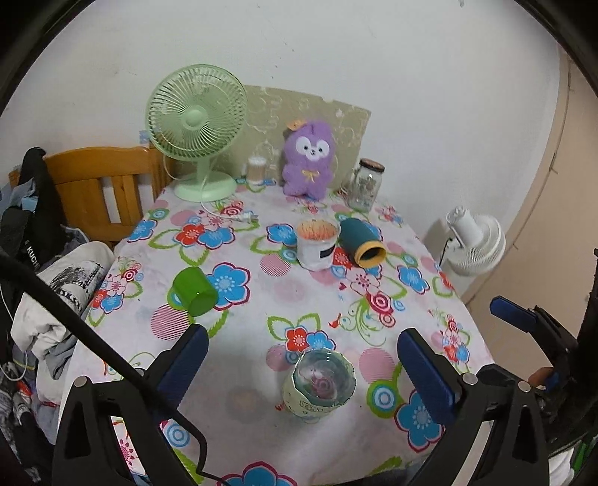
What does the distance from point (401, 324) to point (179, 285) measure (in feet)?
1.132

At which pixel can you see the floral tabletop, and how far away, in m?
(262, 292), 0.349 m

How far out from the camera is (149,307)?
277 millimetres

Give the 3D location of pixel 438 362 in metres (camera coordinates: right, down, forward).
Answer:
(0.056, 0.042, 0.075)

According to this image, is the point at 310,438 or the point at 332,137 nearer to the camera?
the point at 310,438

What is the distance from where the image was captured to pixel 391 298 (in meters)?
0.392

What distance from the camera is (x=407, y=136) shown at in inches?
24.72

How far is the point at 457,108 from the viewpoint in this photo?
0.546 m

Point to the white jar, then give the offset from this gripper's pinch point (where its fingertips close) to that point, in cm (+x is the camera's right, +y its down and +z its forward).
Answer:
(317, 243), offset (2.5, -6.2, 22.8)

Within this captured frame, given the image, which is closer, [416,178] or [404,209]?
[416,178]

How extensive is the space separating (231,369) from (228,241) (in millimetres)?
249

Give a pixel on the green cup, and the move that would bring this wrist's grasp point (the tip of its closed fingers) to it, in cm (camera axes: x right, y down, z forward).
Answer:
(195, 294), offset (-13.2, 0.6, 13.4)

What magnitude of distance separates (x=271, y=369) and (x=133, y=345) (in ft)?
0.615

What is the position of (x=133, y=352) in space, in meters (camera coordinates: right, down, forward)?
(-0.215, 0.118, 0.220)

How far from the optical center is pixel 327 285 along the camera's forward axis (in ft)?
1.270

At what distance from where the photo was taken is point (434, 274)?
483 millimetres

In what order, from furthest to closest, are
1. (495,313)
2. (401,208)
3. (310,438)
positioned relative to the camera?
(401,208) > (310,438) > (495,313)

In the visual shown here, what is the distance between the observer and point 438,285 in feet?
1.484

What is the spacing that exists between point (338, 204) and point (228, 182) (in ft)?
1.025

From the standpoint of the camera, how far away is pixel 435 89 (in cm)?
50.5
